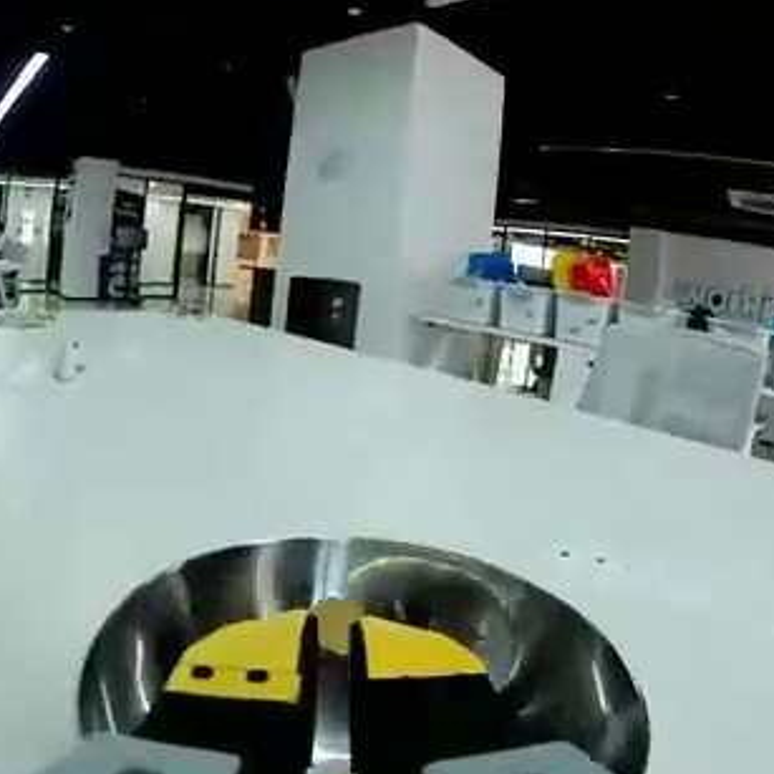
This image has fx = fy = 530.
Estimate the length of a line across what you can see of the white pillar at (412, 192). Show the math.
True span ~ 143.3 cm
Edge pixels: (287, 179), (495, 201)
Span in pixels = sqrt((495 - 287)**2 + (201 - 179)**2) = 209 px
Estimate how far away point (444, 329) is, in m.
2.92
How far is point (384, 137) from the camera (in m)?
2.95
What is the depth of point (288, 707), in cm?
6.8
